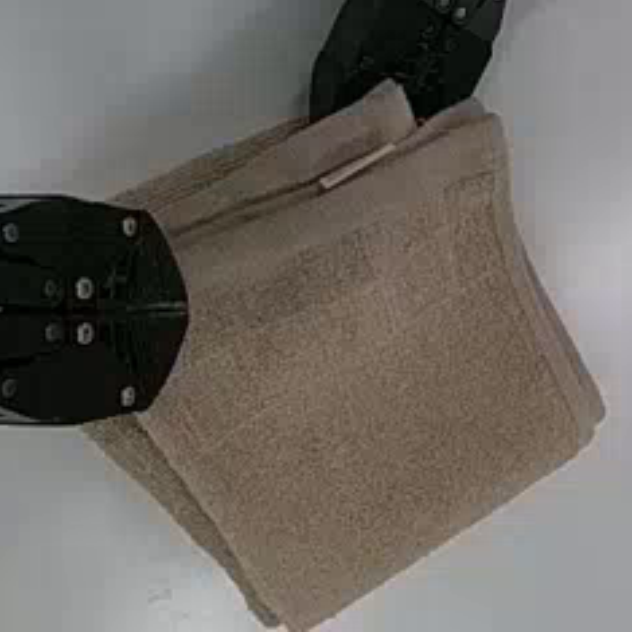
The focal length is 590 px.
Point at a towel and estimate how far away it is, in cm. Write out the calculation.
Pixel: (380, 396)
Edge pixels: (107, 452), (536, 280)
Size in pixels = √((536 − 107)² + (452 − 280)²) = 462 px
Actual size ≈ 18.8 cm
Depth = focal length × actual size / size in pixels = 590 × 18.8 / 462 = 24.0 cm
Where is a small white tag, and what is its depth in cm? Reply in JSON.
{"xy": [337, 178], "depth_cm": 20.7}
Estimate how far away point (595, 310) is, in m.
0.319
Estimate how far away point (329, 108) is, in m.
0.210
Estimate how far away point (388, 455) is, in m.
0.255
